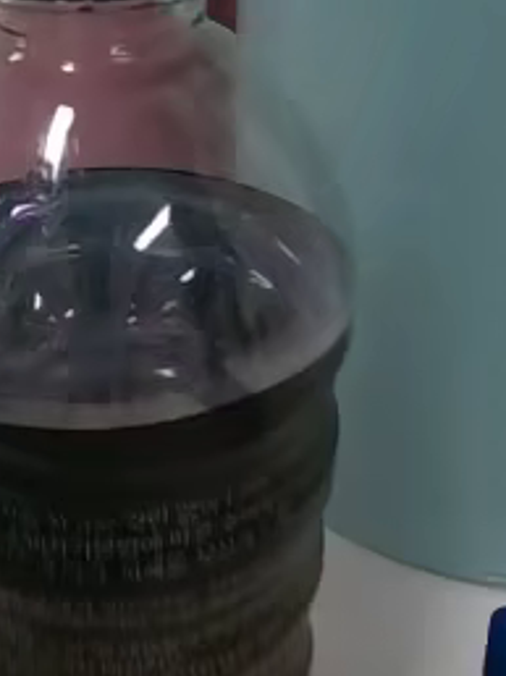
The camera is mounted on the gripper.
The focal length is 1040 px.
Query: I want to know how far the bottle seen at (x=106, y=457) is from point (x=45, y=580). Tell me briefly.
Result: Straight-line distance, the bottle seen at (x=106, y=457) to point (x=45, y=580): 23 mm.
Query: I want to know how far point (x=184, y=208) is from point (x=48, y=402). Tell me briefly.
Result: Straight-line distance, point (x=184, y=208) to point (x=48, y=402): 28 mm.
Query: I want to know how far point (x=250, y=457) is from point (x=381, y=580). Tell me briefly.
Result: Straight-line distance, point (x=250, y=457) to point (x=381, y=580): 140 mm.
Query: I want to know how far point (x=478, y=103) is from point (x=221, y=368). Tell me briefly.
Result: Straight-line distance, point (x=478, y=103) to point (x=221, y=368): 98 mm.
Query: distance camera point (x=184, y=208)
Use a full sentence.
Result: In this image, the depth of point (x=184, y=208) is roughly 124 mm.
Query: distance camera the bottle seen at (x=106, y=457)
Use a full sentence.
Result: The depth of the bottle seen at (x=106, y=457) is 121 mm.
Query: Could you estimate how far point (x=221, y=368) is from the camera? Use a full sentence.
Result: Along the camera's viewing axis, point (x=221, y=368) is 123 mm out.
